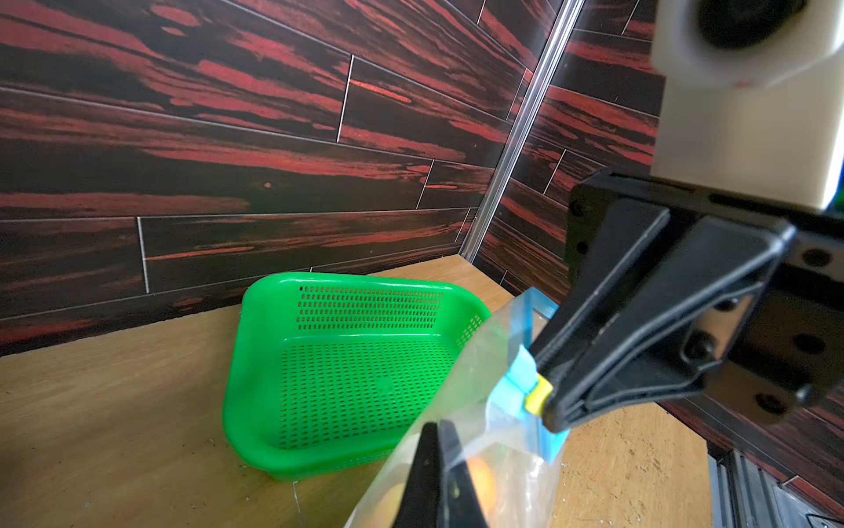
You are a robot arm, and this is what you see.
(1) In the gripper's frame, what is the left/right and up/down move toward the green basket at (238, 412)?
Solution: 16.9 cm left; 13.1 cm down.
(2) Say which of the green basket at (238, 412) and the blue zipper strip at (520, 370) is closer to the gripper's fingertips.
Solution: The blue zipper strip.
